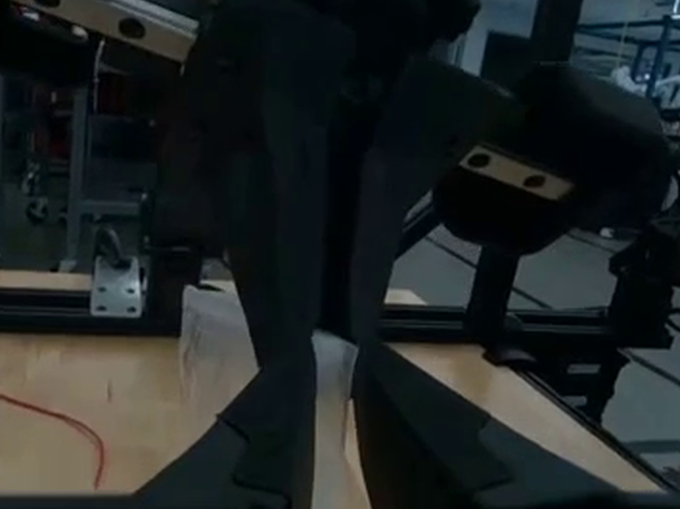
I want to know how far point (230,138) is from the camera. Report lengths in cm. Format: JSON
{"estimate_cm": 14.5}
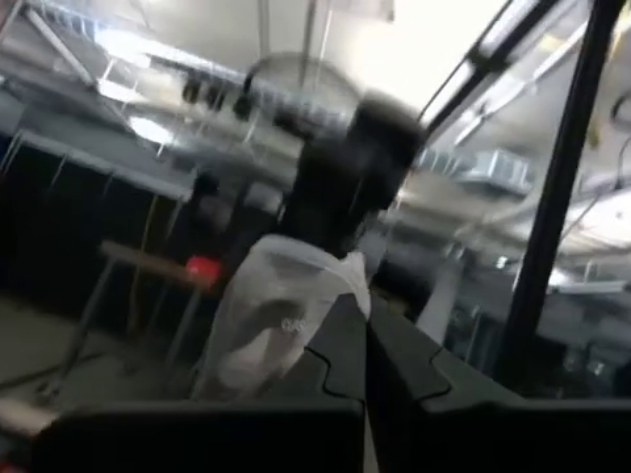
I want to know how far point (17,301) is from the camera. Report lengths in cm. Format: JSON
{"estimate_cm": 424.6}
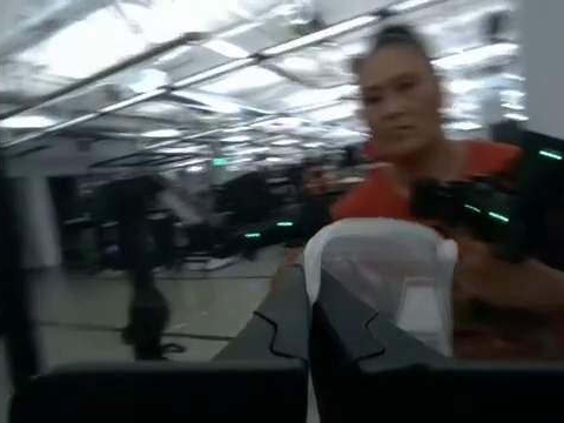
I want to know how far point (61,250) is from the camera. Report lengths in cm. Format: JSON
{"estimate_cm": 478.7}
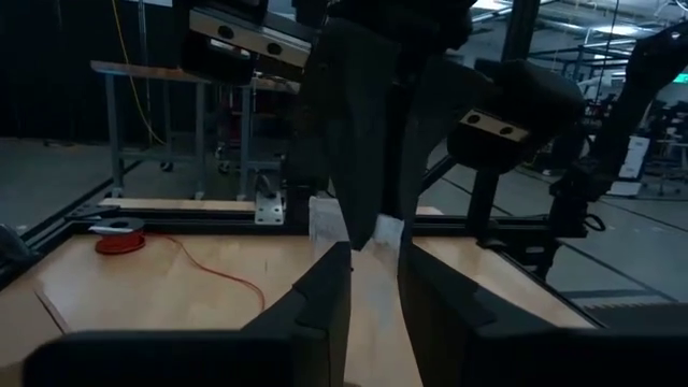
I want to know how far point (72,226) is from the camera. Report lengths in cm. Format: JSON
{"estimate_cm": 53.7}
